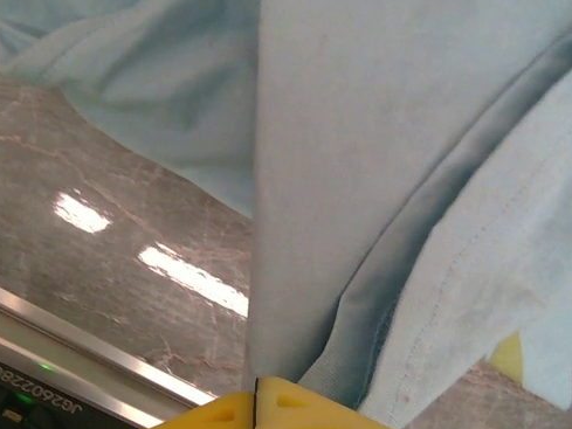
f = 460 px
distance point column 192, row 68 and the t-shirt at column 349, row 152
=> Close to 6 cm.
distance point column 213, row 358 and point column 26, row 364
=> Close to 8 cm.
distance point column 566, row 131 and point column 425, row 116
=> Close to 5 cm.
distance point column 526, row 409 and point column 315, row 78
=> Close to 17 cm.
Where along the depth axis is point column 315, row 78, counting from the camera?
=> Roughly 16 cm.
